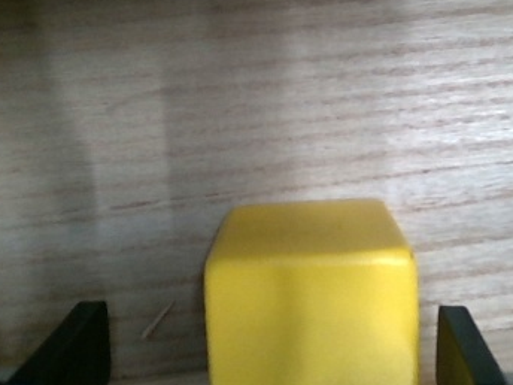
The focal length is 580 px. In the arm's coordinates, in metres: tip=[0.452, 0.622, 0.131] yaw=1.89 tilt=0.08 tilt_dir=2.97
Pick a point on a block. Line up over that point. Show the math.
Block: pixel (310, 326)
Spot straight below the gripper: (278, 321)
Error right in the image: about 0.009 m
Error up in the image: about 0.010 m
Image right, in the arm's axes = (cos(yaw), sin(yaw)) = (cos(1.89), sin(1.89)) = (-0.314, 0.949)
Image up, in the arm's axes = (-sin(yaw), cos(yaw)) = (-0.949, -0.314)
Move = error right * image right + error up * image up = 0.009 * (-0.314, 0.949) + 0.010 * (-0.949, -0.314) = (-0.012, 0.005) m
Target = tip + move = (0.452, 0.622) + (-0.012, 0.005) = (0.440, 0.627) m
Length of the move = sqrt((-0.012)^2 + 0.005^2) = 0.013 m
Lined up before moving (within 0.02 m)? 0.013 < 0.02, so yes
